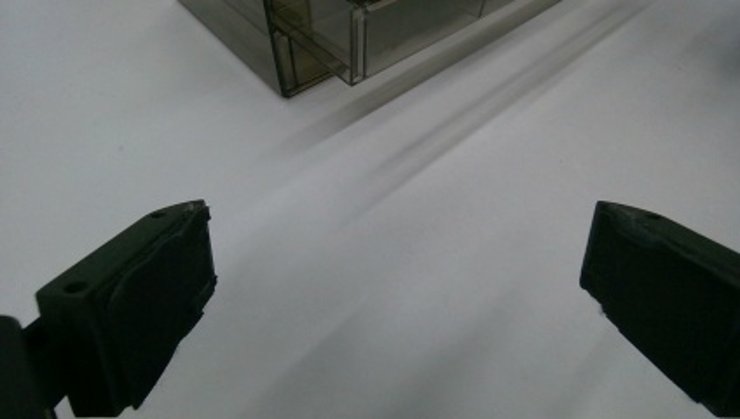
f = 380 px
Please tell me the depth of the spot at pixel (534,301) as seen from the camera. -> The depth is 141mm.
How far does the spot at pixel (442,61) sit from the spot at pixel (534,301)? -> 146mm or so.
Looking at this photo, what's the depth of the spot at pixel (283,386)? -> Somewhere near 122mm.
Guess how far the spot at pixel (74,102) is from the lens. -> Looks like 192mm.
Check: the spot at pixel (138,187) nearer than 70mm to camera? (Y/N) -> N.
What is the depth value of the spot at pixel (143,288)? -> 66mm, roughly.
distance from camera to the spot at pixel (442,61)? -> Roughly 221mm from the viewpoint.
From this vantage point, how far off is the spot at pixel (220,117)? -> The spot at pixel (220,117) sits about 189mm away.
